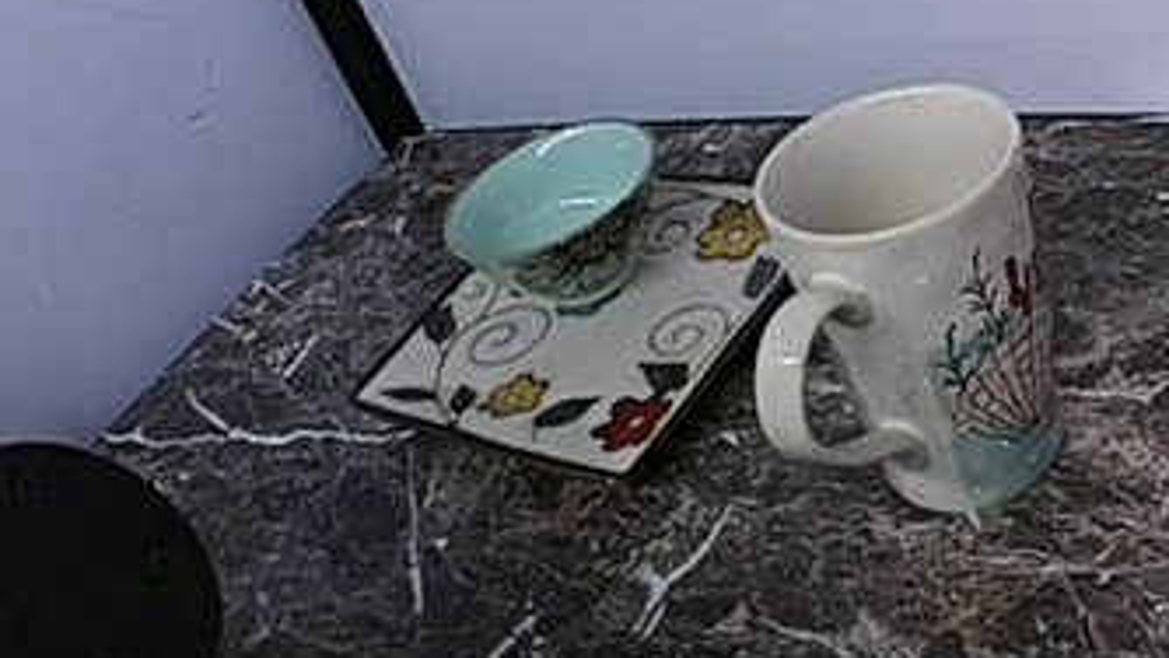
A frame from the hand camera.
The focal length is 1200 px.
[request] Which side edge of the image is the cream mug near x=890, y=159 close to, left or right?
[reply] right
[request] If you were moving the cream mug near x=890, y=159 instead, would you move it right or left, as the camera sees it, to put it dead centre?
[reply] left
